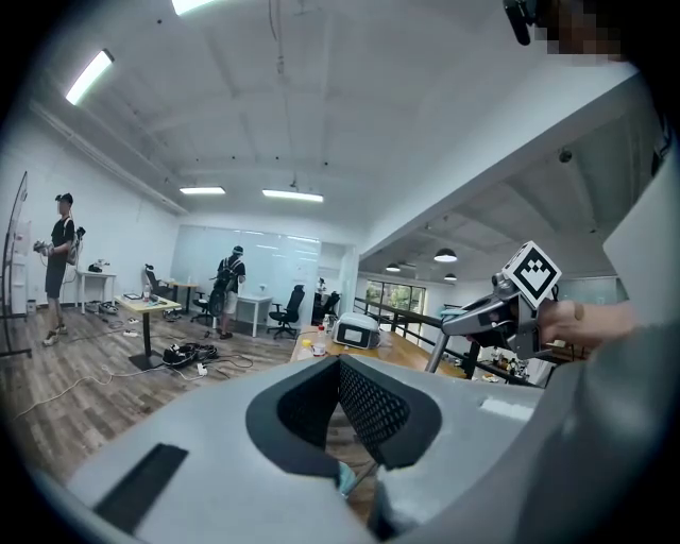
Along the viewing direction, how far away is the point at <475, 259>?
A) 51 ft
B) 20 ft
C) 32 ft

B

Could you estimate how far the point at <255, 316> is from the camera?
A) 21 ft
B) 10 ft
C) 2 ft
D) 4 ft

B

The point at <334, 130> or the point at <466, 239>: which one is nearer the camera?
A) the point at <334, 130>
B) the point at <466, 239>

A

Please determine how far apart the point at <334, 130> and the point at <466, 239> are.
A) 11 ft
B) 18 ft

B

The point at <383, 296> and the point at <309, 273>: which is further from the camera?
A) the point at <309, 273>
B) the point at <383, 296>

B

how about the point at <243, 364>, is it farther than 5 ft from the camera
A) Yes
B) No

A

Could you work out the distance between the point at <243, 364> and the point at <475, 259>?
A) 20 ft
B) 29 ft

B

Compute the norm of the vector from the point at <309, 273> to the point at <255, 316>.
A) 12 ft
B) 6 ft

B

